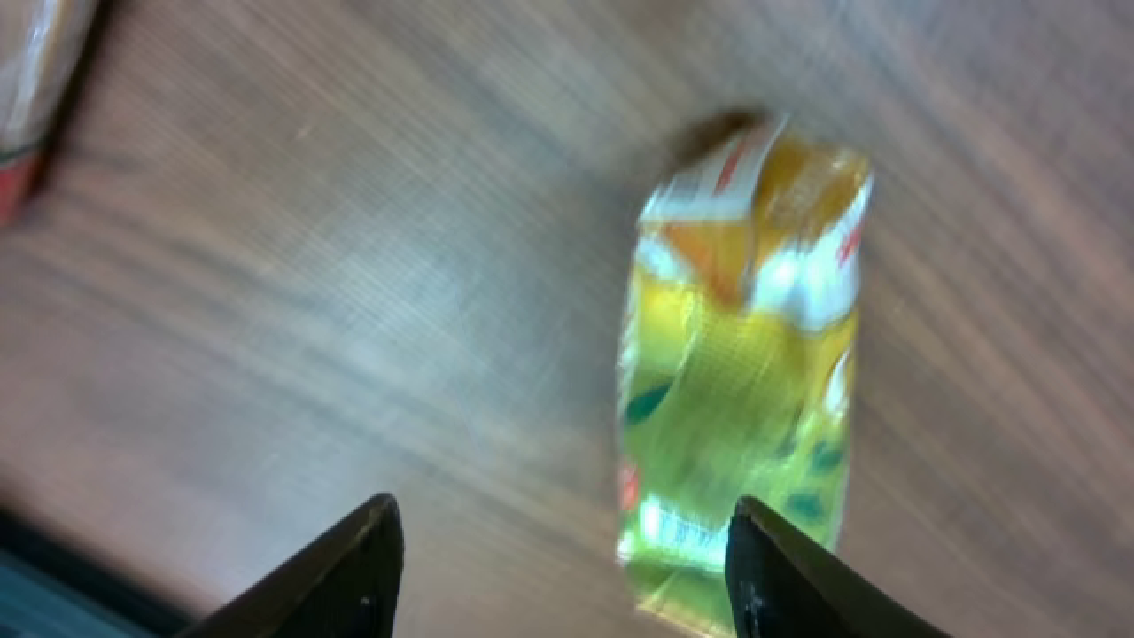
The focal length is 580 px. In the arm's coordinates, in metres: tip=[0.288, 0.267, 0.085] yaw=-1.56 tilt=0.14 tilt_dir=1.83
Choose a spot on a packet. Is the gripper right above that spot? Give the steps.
Packet: pixel (41, 71)
Going straight down, the gripper lands at: (603, 301)
Gap right in the image ≈ -0.149 m
Gap up in the image ≈ 0.065 m
Image right, in the arm's axes = (cos(yaw), sin(yaw)) = (cos(-1.56), sin(-1.56)) = (0.011, -1.000)
Image up, in the arm's axes = (-sin(yaw), cos(yaw)) = (1.000, 0.011)
Move = gap right * image right + gap up * image up = -0.149 * (0.011, -1.000) + 0.065 * (1.000, 0.011) = (0.063, 0.150) m
New position = tip + move = (0.288, 0.267) + (0.063, 0.150) = (0.351, 0.417) m
Distance to move = sqrt(0.063^2 + 0.150^2) = 0.163 m
Lined up (within 0.02 m)? 0.163 >= 0.02, so no
